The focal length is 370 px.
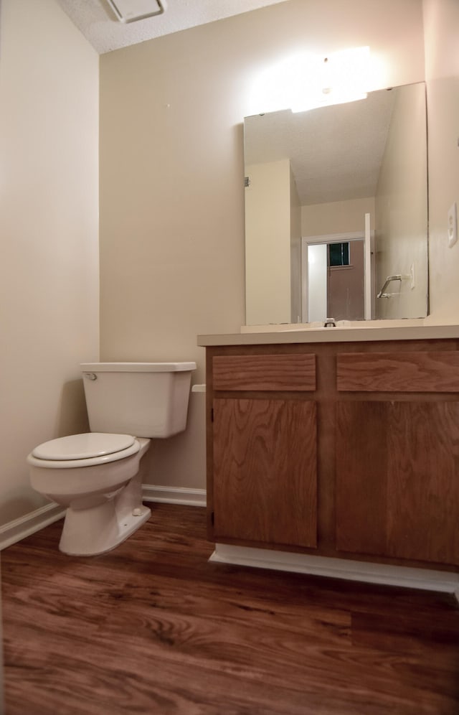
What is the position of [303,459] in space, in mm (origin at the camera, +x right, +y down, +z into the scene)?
(231, 319, 1168)

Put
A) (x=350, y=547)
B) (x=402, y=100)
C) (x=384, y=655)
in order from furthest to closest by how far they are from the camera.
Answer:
(x=402, y=100)
(x=350, y=547)
(x=384, y=655)

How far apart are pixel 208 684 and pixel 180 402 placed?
1.10m

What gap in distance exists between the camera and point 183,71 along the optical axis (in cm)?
193

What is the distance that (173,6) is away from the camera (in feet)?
5.82

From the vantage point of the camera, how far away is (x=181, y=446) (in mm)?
1916

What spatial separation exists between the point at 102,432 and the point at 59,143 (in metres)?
1.40

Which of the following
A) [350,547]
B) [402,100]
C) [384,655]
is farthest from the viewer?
[402,100]

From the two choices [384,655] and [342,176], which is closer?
[384,655]

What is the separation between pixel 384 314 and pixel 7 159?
5.60 feet

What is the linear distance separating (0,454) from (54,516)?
446 mm

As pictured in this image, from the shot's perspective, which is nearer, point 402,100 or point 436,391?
point 436,391

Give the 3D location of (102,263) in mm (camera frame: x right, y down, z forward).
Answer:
(-714, -529, 2082)

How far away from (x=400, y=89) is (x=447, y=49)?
34 cm

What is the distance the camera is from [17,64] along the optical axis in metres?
1.55

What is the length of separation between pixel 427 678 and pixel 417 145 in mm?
1818

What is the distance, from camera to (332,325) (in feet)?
5.46

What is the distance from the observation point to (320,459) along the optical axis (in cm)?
117

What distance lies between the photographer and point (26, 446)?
1588mm

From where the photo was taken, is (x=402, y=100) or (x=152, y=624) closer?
(x=152, y=624)

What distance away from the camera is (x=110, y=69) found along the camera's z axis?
205cm

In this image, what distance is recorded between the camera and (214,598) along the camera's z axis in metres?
1.13

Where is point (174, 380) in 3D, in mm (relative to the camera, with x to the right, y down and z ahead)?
(-252, 104, 1704)
